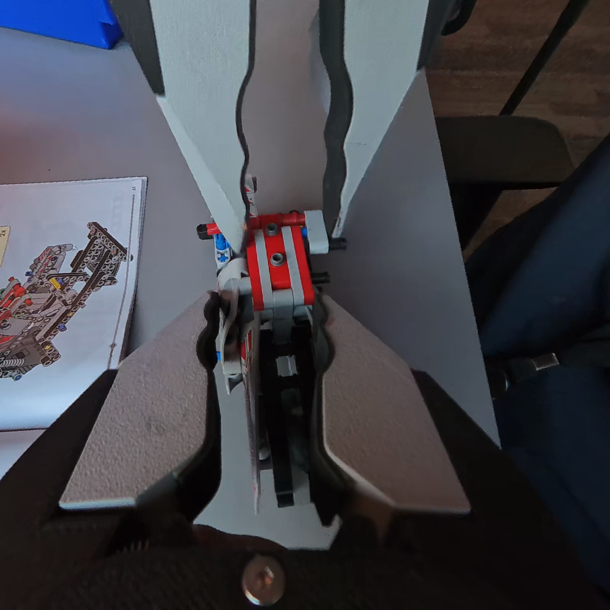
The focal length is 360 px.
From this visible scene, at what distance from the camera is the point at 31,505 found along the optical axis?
55 millimetres

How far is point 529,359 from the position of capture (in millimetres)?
263

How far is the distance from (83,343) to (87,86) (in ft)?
0.848

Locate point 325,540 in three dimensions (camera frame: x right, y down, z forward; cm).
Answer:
(1.0, 12.5, 18.0)

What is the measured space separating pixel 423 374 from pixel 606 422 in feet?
0.690

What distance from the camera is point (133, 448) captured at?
0.220 feet

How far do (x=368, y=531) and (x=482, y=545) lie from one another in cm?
1.8

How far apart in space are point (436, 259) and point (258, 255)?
0.164 metres

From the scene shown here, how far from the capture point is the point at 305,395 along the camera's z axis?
154mm

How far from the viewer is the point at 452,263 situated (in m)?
0.268

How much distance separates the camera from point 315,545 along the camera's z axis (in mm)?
179

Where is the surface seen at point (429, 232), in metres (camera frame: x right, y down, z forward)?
(0.089, -0.050, 0.279)

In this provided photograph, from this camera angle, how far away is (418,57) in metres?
0.115

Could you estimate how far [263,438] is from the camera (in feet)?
0.490

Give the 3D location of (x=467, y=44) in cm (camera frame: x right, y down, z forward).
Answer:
(68.8, -111.5, 174.2)

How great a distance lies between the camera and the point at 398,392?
88 millimetres
